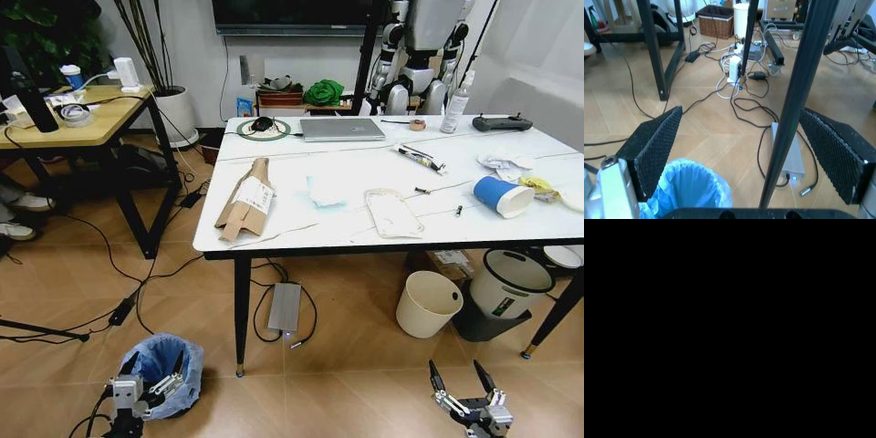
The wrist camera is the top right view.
- Order the bag near x=691, y=187 and the surface at x=740, y=139 by distance to the camera: which is closest? Tell me briefly.
- The bag near x=691, y=187.
- For this image, determine the depth of the surface at x=704, y=200. Tell me briefly.
- Looks like 49.4 cm.
- Please compare the surface at x=683, y=141 and the surface at x=694, y=190 and say which is nearer to the camera. Answer in a sentence.
- The surface at x=694, y=190 is closer.
- Camera-to-surface at x=680, y=160 range? Answer in a sentence.
- I'd say 46.1 cm.
- depth from camera for the surface at x=824, y=81
Answer in a sentence.
- The depth is 125.2 cm.
- Distance of the surface at x=809, y=180 from camera < 50 cm? (yes/no)
- no
- Not the pixel distance, the real one: how far is the surface at x=694, y=190 from the surface at x=680, y=160? Answer in a sentence.
- I get 10.3 cm.
